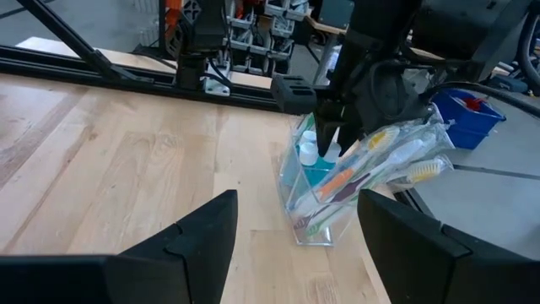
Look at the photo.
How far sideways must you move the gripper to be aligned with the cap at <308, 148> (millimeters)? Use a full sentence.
To line the gripper up with the cap at <308, 148>, it needs to move 37 mm right.

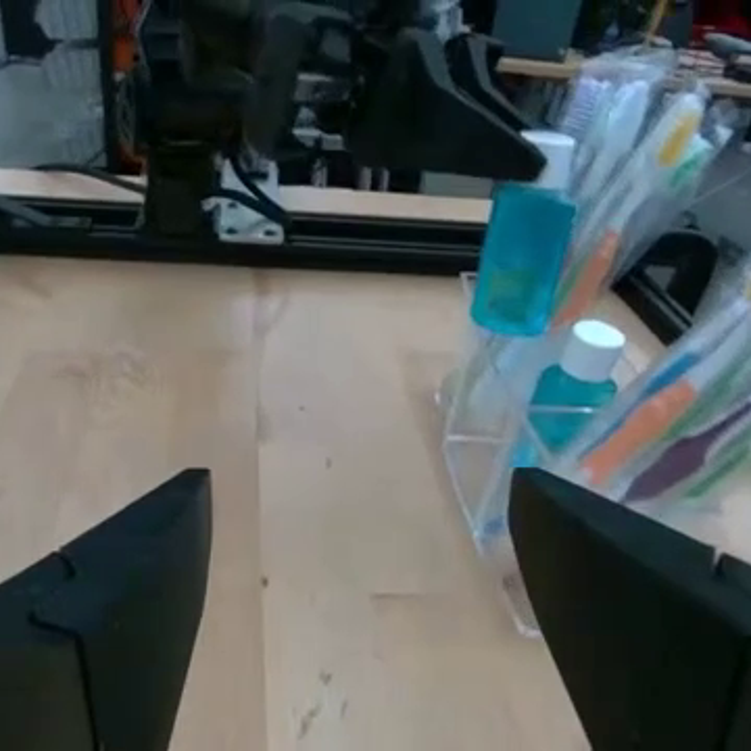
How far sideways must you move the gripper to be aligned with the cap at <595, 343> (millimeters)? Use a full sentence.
To line the gripper up with the cap at <595, 343>, it needs to move 121 mm right.

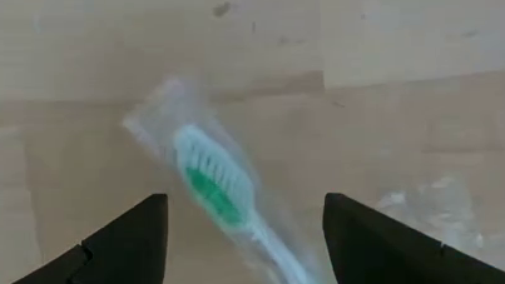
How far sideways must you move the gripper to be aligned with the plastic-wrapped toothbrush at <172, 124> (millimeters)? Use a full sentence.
To line the gripper up with the plastic-wrapped toothbrush at <172, 124>, it needs to move 20 mm left.

